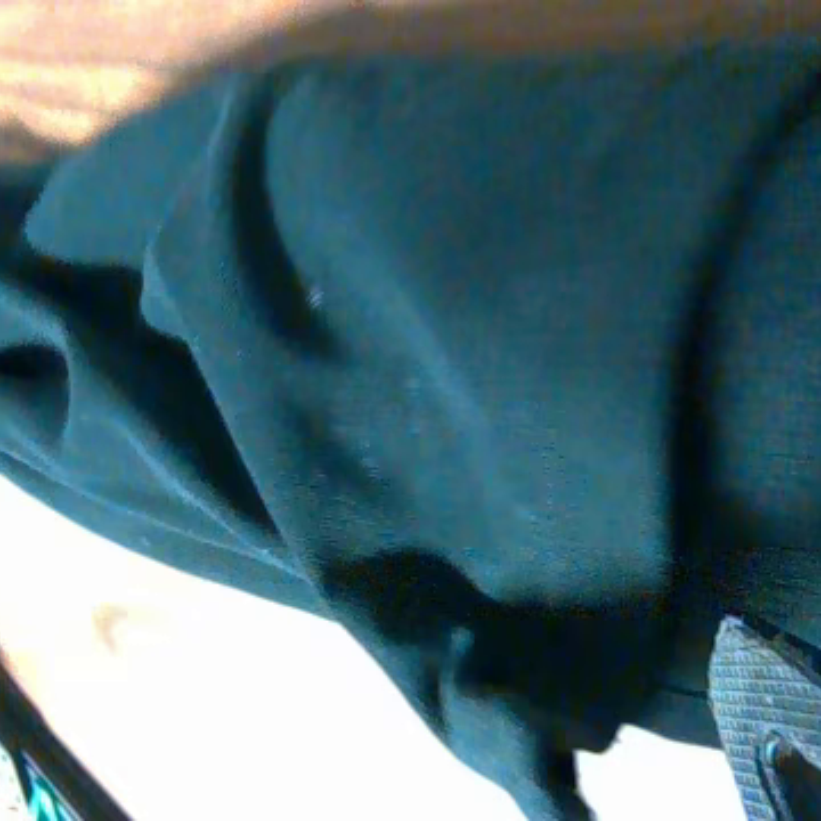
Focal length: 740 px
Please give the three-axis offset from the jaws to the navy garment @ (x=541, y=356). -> right by 0.028 meters, up by 0.035 meters, forward by 0.023 meters
